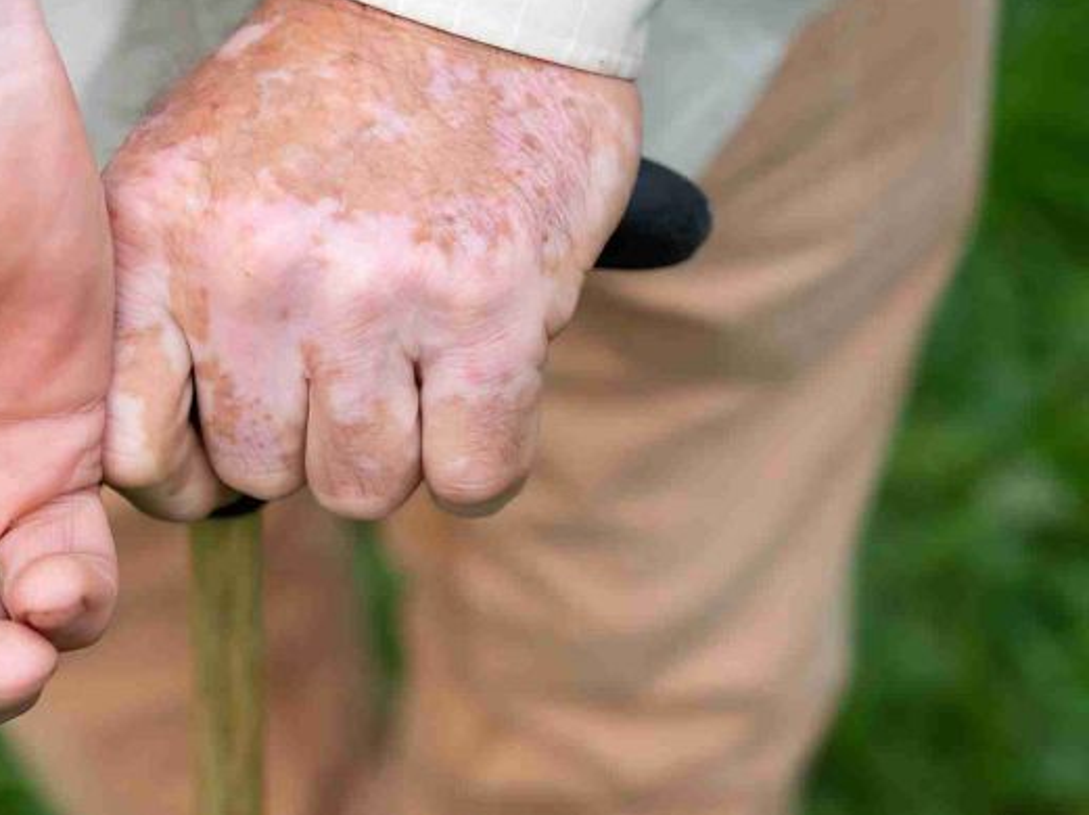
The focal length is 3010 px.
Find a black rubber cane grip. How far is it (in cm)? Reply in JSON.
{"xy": [657, 222], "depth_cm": 62.9}
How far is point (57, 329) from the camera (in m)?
0.601
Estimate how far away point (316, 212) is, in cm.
60.1
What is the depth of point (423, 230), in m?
0.602
